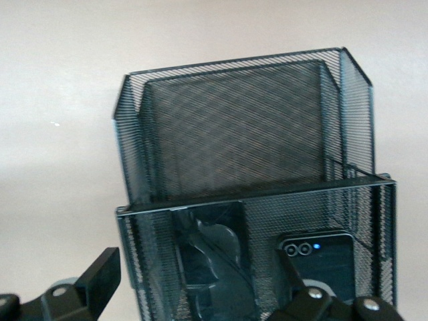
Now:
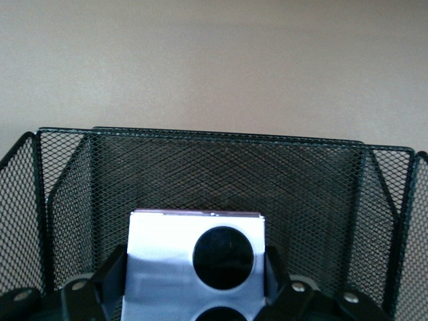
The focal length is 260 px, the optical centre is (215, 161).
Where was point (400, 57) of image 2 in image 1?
[333, 0]
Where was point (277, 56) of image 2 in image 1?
[255, 14]
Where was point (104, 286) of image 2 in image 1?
on the gripper
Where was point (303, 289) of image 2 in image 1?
on the gripper
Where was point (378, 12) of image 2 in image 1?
out of view
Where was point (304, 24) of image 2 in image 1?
out of view
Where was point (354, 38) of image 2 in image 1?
out of view
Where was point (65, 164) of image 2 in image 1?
[138, 101]
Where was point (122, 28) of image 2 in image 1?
[155, 13]
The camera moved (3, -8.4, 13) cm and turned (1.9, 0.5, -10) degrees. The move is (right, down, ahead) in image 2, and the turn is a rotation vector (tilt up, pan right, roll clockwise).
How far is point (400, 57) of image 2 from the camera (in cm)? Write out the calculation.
Match in image 1: (333, 0)
Lens distortion: small
Without the rotation = (333, 0) rotated by (-1.9, -0.5, 10) degrees = (353, 34)
Parallax in x = 353 − 400 = -47 px
Pixels from centre = 353 − 215 = 138 px
Depth = (focal length × move right − pixels from centre × move ahead) ÷ parallax = (260 × 3 − 138 × 13) ÷ (-47) = (780 − 1794) ÷ (-47) = -1014 ÷ (-47) = 21.6 cm
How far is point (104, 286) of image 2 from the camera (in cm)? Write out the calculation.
Match in image 1: it moves with the camera, so can't triangulate
Depth by eye ≈ 11.6 cm
